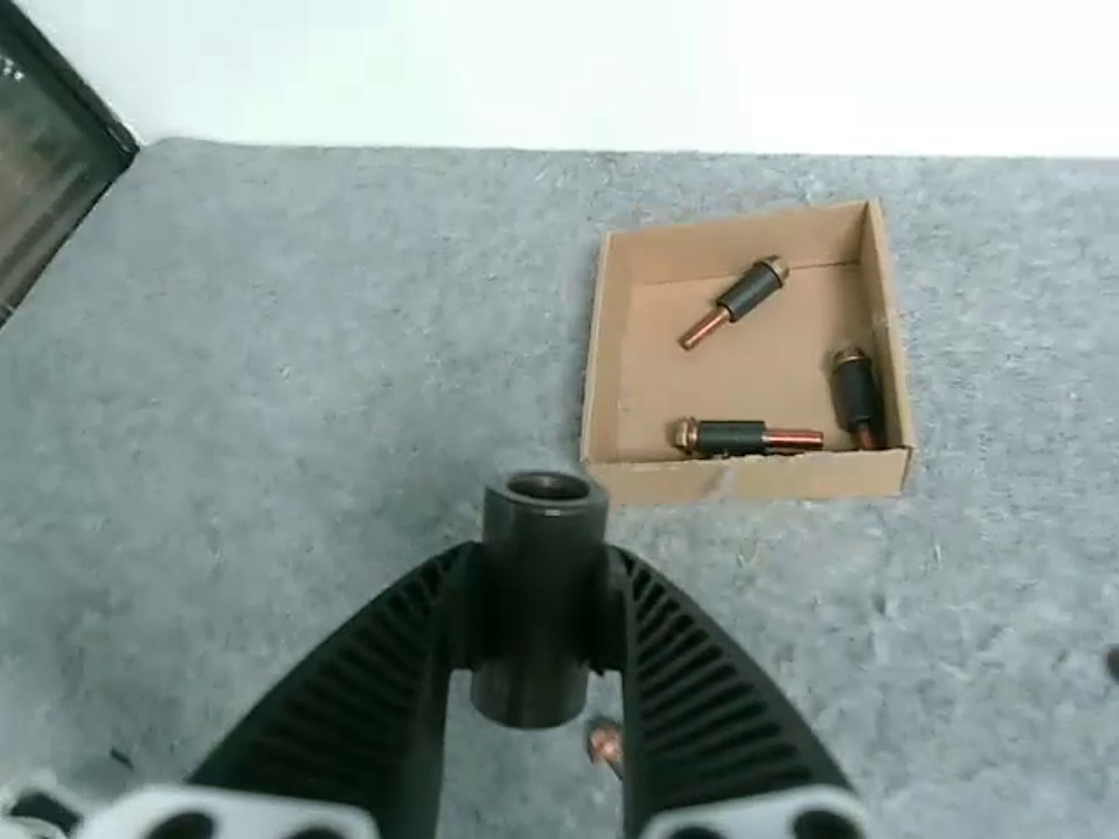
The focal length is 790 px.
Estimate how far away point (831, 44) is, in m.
0.443
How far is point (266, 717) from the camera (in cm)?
8.6
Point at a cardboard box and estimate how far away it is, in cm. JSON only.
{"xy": [759, 367], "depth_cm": 43.7}
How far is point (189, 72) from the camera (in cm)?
63.3
